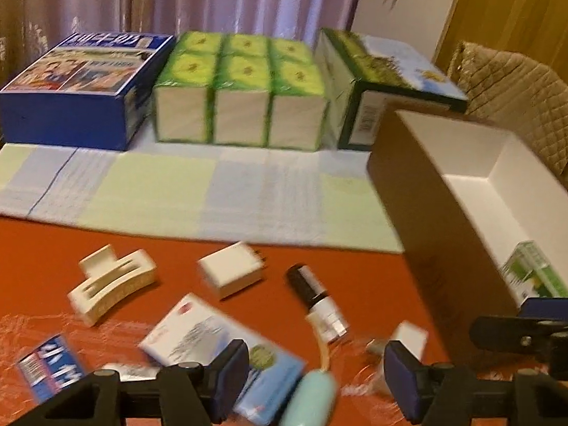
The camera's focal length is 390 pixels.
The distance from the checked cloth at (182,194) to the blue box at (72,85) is 0.24 m.
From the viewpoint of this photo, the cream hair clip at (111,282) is 0.33 m away.
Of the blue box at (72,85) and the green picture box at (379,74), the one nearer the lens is the blue box.
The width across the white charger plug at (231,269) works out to 0.06 m.
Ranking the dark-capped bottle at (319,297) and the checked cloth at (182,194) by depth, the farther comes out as the checked cloth.
